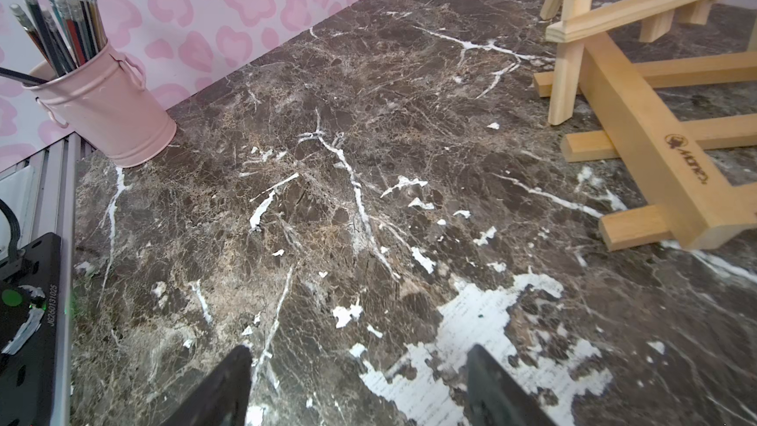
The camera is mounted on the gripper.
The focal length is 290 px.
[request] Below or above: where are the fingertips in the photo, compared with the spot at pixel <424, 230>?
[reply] The fingertips appear below the spot at pixel <424, 230> in the photo.
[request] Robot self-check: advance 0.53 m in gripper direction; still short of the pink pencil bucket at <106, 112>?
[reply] no
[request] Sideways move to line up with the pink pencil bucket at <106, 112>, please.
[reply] The arm's lateral step to align the jaws with the pink pencil bucket at <106, 112> is 11.1 in to the left.
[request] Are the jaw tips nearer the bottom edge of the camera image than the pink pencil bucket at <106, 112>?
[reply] Yes.
